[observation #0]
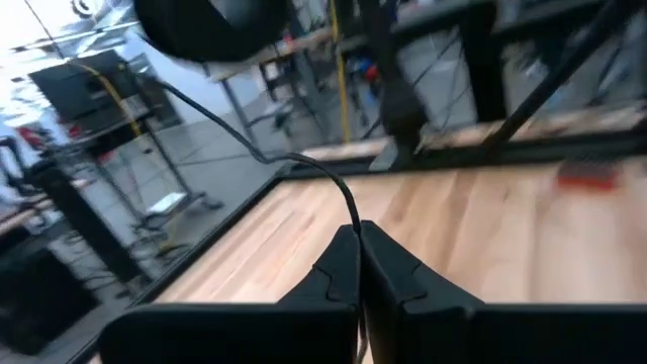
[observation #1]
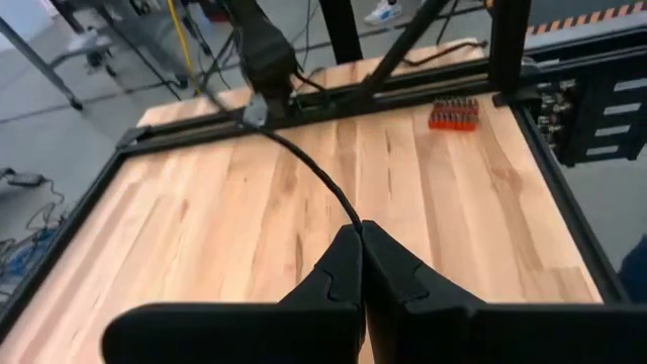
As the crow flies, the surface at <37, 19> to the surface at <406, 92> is 4.906 m.
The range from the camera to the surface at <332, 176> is 0.482 m.
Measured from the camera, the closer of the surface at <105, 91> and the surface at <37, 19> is the surface at <105, 91>.
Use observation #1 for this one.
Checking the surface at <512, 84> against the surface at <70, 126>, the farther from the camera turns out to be the surface at <70, 126>.
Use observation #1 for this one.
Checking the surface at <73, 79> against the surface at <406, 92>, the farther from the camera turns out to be the surface at <73, 79>.
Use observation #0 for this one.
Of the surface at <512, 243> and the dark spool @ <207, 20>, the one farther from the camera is the surface at <512, 243>.
